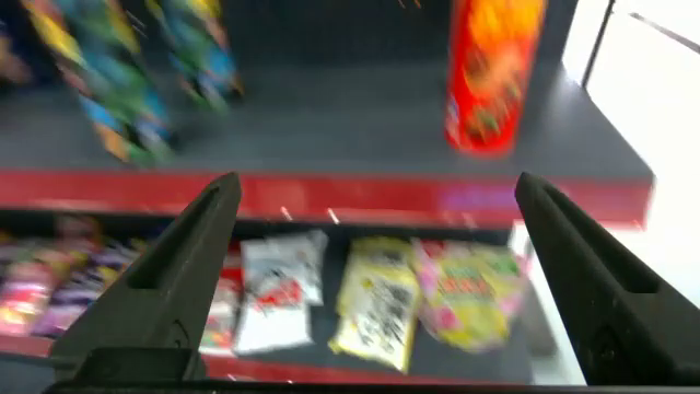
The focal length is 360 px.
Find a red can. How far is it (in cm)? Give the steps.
Pixel: (497, 25)
Opposite edges: (450, 73), (528, 78)
Apparent span = sqrt((528 - 450)^2 + (78 - 73)^2) = 78 px
Physical span ≈ 6.1 cm
Depth = focal length * physical span / apparent span = 360 * 6.1 / 78 = 28.2 cm
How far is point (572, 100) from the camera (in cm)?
40.6
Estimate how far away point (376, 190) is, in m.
0.321
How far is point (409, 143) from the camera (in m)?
0.362
